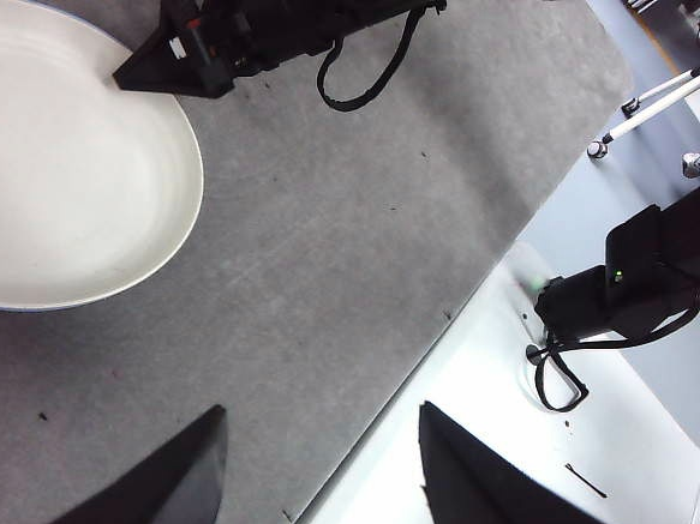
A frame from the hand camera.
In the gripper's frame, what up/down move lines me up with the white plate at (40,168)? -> Up 24 mm
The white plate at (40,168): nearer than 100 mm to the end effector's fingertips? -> No
